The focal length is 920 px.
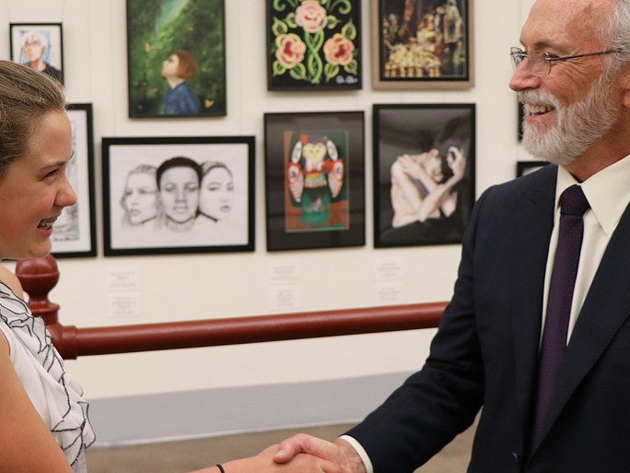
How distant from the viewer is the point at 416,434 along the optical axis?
7.56 feet

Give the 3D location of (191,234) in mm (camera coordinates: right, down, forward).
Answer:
(-751, -12, 5525)

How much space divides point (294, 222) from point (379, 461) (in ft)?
11.4

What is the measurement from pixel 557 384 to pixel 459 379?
0.51 meters

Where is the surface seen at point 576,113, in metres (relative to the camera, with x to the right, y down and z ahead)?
(0.54, -0.25, 1.90)

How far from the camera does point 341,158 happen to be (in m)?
5.71

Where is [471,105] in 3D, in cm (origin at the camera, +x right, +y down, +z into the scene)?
(100, -84, 588)

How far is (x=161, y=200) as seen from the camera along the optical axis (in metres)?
5.44

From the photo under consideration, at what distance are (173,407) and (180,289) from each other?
0.73 m

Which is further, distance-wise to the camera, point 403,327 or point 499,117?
point 499,117

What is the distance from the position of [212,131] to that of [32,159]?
3.85 meters

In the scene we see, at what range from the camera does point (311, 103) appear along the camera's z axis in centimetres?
564

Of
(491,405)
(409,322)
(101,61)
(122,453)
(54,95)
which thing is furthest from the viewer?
(101,61)

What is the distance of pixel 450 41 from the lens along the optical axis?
19.0 feet

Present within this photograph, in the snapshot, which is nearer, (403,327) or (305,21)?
(403,327)

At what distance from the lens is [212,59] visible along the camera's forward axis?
17.7 ft

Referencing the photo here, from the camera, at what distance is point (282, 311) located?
572 centimetres

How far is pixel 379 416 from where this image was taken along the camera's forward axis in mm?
2359

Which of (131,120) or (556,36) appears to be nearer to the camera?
(556,36)

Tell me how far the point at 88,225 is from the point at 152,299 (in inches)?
23.2

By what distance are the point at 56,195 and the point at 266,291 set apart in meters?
4.01

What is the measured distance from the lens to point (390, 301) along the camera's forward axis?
5951 mm

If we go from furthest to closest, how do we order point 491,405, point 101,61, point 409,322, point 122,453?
point 101,61 → point 122,453 → point 409,322 → point 491,405
